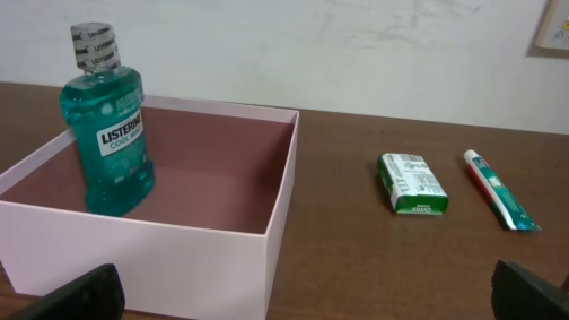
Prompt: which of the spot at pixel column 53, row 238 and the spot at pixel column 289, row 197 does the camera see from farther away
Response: spot at pixel column 289, row 197

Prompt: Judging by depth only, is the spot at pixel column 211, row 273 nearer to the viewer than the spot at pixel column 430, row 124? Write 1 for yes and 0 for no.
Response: 1

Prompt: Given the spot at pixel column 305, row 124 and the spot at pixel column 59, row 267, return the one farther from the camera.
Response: spot at pixel column 305, row 124

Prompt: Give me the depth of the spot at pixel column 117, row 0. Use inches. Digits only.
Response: 22.2

